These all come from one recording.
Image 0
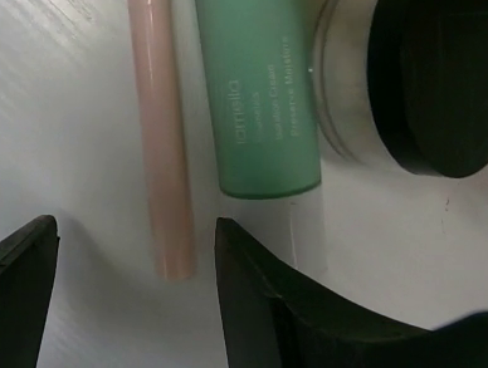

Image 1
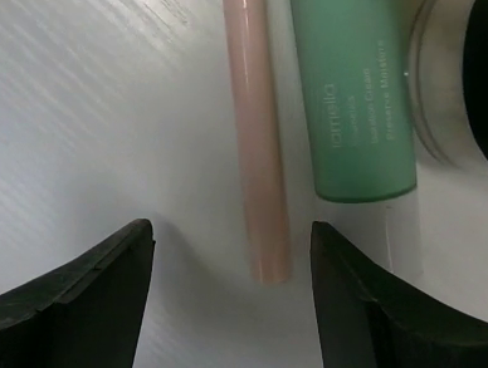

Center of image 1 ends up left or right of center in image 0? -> left
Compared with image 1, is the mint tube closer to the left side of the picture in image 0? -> yes
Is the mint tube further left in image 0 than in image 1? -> yes
